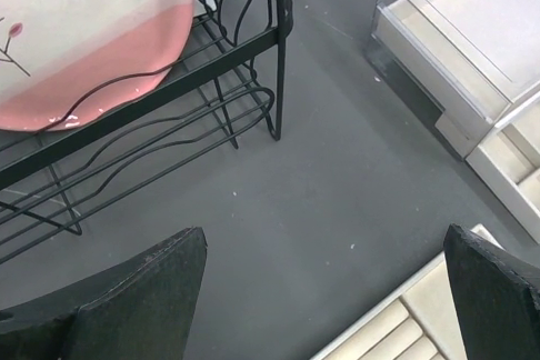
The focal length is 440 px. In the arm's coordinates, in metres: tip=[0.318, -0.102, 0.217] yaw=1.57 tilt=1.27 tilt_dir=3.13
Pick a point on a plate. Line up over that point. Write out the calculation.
Plate: pixel (76, 3)
Where the gripper would land: (322, 310)
Error right in the image ~ -0.177 m
Error up in the image ~ 0.199 m
Image right, in the arm's axes = (cos(yaw), sin(yaw)) = (cos(1.57), sin(1.57)) = (0.001, 1.000)
Image up, in the arm's axes = (-sin(yaw), cos(yaw)) = (-1.000, 0.001)
Move = error right * image right + error up * image up = -0.177 * (0.001, 1.000) + 0.199 * (-1.000, 0.001) = (-0.199, -0.177) m
New position = tip + move = (0.318, -0.102) + (-0.199, -0.177) = (0.119, -0.279) m
Length of the move = sqrt((-0.199)**2 + (-0.177)**2) = 0.266 m
Lined up to begin with (within 0.02 m)? 0.266 >= 0.02, so no
